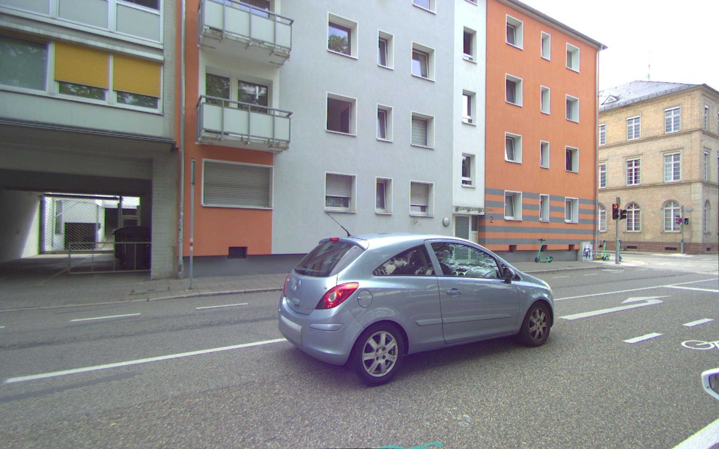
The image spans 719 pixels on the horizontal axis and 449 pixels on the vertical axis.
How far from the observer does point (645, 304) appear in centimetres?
733

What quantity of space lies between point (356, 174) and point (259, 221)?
3992 mm

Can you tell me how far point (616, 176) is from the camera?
36086mm

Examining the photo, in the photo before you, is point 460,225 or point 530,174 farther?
point 530,174

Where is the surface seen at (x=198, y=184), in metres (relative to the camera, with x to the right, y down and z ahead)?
(-4.84, -1.22, 10.91)

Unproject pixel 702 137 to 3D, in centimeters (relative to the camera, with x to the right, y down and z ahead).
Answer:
(2961, -749, 3211)

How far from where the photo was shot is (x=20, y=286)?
862 centimetres

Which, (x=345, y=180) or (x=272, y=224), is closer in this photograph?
(x=272, y=224)

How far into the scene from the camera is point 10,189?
15681 mm

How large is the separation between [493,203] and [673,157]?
32.5 metres

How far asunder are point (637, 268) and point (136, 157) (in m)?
19.1

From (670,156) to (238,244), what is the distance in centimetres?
4408

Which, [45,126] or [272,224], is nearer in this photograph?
[45,126]

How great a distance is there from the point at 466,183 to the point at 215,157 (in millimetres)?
10924

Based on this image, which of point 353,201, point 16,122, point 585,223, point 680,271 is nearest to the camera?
point 16,122

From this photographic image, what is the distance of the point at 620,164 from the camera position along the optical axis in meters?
35.9

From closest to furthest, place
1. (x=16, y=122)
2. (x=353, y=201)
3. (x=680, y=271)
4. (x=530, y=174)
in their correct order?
(x=16, y=122) → (x=353, y=201) → (x=680, y=271) → (x=530, y=174)

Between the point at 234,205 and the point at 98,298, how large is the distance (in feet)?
14.4

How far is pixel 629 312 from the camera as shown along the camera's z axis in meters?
6.71

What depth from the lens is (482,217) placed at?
56.5 ft

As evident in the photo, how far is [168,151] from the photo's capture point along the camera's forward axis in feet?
34.9

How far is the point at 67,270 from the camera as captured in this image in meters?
10.9

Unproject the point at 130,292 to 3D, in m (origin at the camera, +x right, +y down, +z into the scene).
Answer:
(-5.44, 1.46, 8.66)
